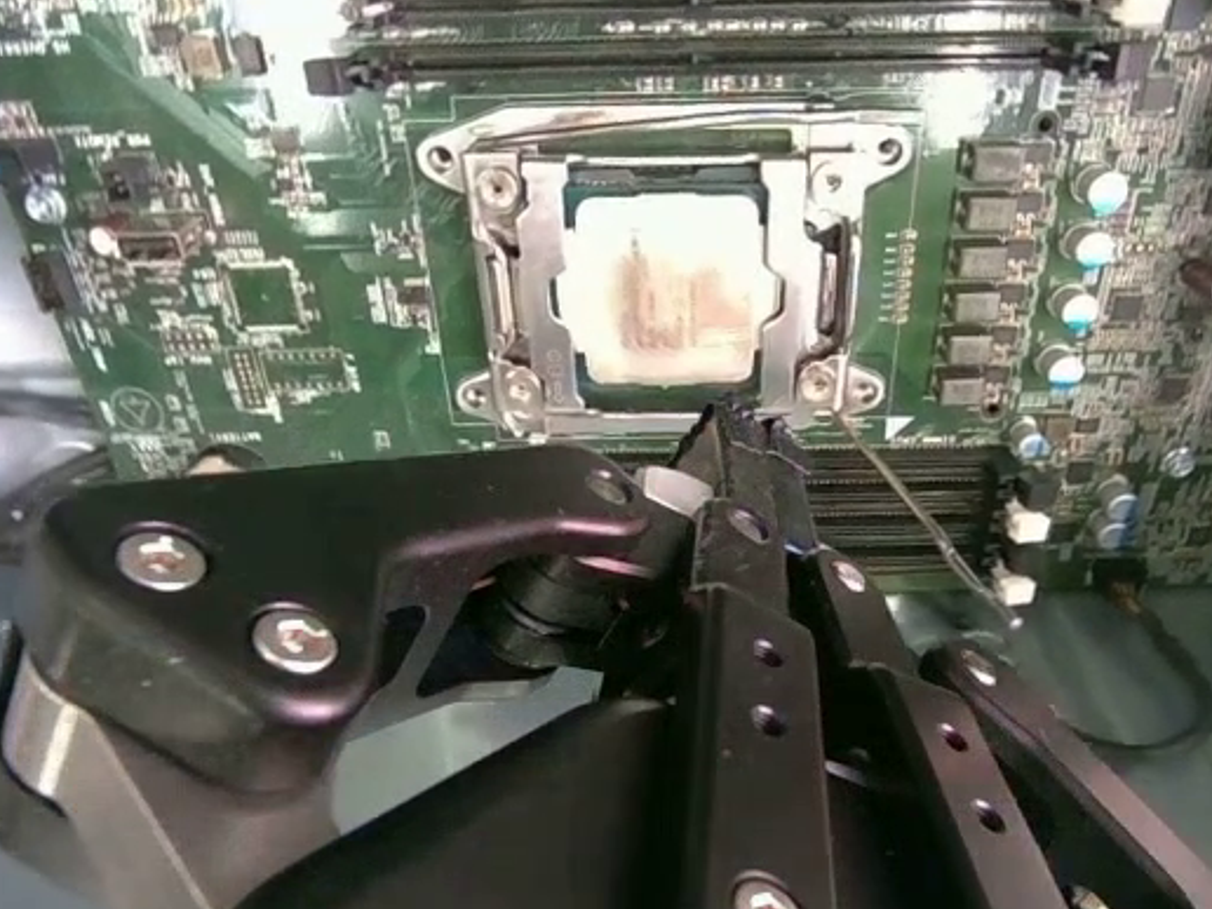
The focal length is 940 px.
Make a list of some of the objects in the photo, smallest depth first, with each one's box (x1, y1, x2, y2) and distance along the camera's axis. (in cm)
black RAM slot: [305, 33, 1055, 96]; 18.1 cm
silver capacitor: [1071, 164, 1130, 218]; 19.0 cm
silver capacitor: [1059, 223, 1118, 270]; 19.6 cm
metal CPU socket: [420, 106, 911, 435]; 19.9 cm
silver capacitor: [1036, 343, 1085, 392]; 21.3 cm
silver capacitor: [1008, 416, 1052, 460]; 22.3 cm
silver capacitor: [1097, 474, 1139, 524]; 23.3 cm
silver capacitor: [1088, 512, 1130, 552]; 23.9 cm

